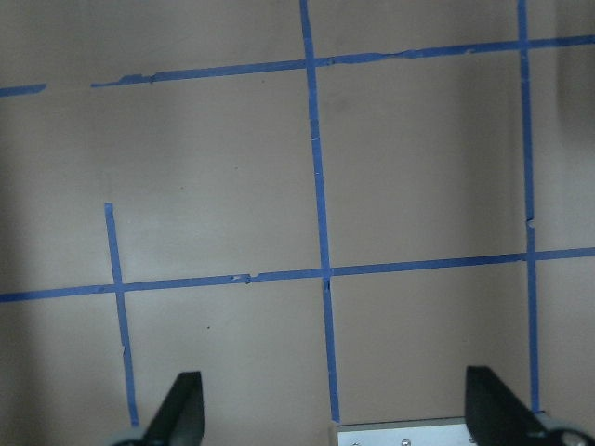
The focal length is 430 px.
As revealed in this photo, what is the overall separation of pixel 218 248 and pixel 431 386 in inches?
11.96

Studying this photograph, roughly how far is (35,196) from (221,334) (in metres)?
0.27

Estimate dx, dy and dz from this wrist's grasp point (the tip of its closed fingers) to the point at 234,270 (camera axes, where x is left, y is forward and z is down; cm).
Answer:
(8.8, 34.9, -0.1)

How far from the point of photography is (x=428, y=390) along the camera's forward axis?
0.52 meters

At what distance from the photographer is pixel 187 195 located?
1.645 ft

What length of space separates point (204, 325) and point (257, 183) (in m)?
0.18

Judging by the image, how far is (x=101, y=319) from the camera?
0.52m

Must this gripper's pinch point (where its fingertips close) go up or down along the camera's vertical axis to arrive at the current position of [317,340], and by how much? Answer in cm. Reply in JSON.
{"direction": "down", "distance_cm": 8.3}

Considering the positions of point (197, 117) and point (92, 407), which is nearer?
point (197, 117)

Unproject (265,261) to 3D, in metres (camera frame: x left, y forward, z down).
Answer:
(0.040, 0.507, 0.045)

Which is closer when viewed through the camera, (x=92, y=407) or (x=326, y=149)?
(x=326, y=149)

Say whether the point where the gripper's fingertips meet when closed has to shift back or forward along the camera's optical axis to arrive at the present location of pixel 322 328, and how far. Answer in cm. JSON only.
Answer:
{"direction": "forward", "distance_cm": 35.4}

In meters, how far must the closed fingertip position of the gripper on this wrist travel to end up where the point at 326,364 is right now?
0.38

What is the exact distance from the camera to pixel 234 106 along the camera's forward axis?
49.0 centimetres

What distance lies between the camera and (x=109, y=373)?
20.67 inches

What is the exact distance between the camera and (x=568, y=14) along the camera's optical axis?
0.47m

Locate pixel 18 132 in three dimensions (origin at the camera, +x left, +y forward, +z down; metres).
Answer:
(0.325, 0.498, -0.105)

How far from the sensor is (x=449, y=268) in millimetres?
504

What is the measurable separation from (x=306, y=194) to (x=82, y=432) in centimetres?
40.5

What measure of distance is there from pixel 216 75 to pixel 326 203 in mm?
191

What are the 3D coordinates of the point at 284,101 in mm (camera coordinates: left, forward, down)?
(16, 489, -137)

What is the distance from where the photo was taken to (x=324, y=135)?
0.49m

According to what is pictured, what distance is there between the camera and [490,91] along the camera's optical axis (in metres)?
0.48

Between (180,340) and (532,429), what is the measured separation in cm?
46.5

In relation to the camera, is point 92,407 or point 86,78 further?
point 92,407
